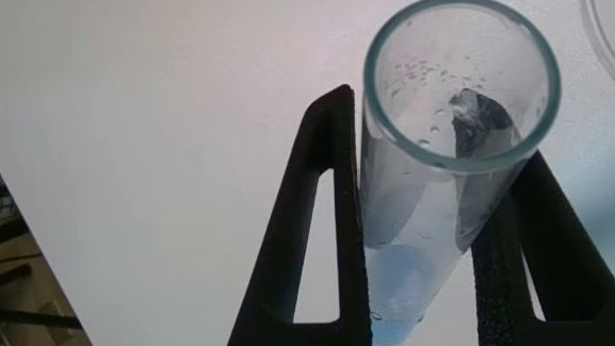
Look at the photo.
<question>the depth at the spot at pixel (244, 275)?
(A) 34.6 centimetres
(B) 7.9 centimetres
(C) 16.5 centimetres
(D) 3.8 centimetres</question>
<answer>A</answer>
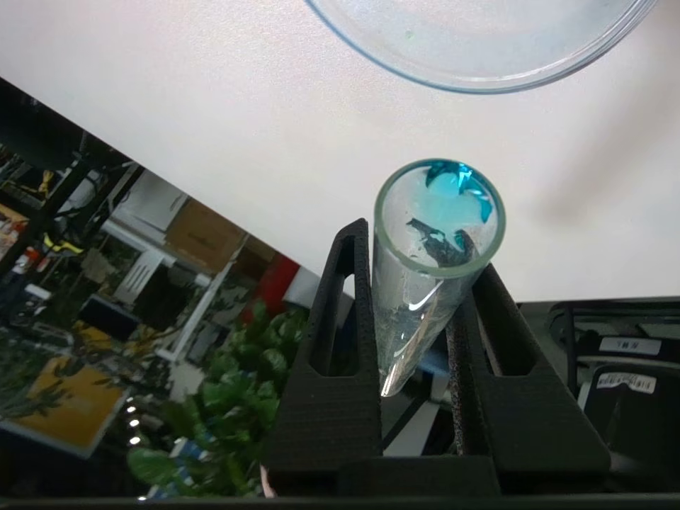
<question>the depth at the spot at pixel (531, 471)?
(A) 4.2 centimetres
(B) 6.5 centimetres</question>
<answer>B</answer>
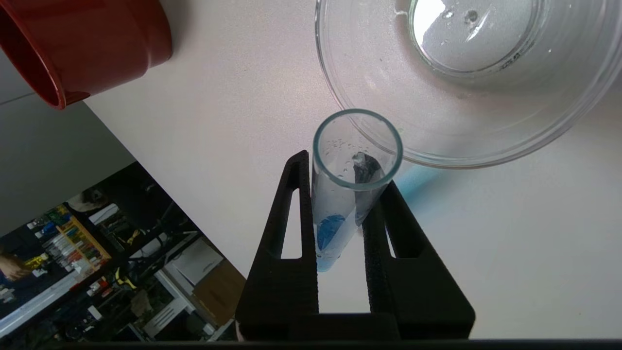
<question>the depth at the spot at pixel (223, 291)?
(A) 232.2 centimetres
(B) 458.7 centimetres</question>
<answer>A</answer>
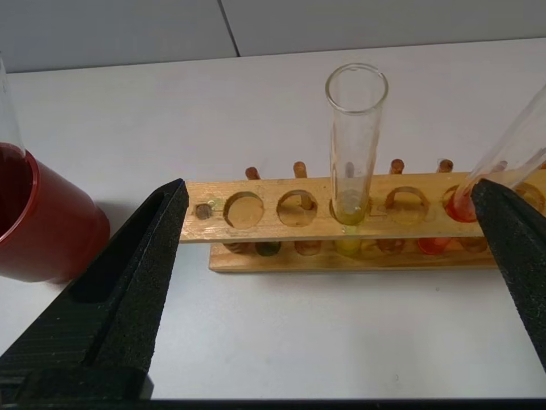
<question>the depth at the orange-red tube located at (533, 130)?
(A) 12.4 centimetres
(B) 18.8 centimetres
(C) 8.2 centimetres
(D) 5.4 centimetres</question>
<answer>A</answer>
